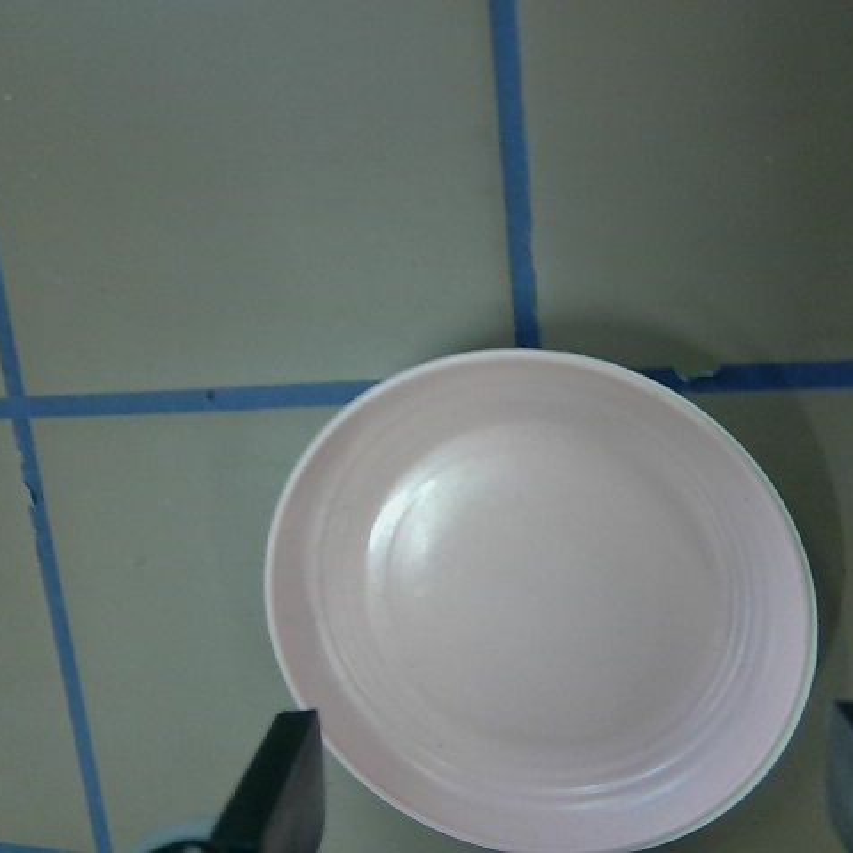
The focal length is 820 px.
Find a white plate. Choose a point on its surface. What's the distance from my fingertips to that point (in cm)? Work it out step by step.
Where the fingertips would meet: at (568, 725), depth ~ 16.0 cm
White plate: at (541, 603), depth ~ 33.1 cm
Forward = object depth - fingertip depth = 33.1 - 16.0 = 17.1 cm
Right of the fingertips ~ 0.2 cm
Down from the fingertips ~ 1.2 cm
Straight-line distance = sqrt(forward**2 + right**2 + down**2) = sqrt(17.1**2 + 0.2**2 + 1.2**2) = 17.1 cm
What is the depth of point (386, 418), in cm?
31.0
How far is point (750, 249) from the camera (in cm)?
29.2
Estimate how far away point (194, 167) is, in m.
0.336
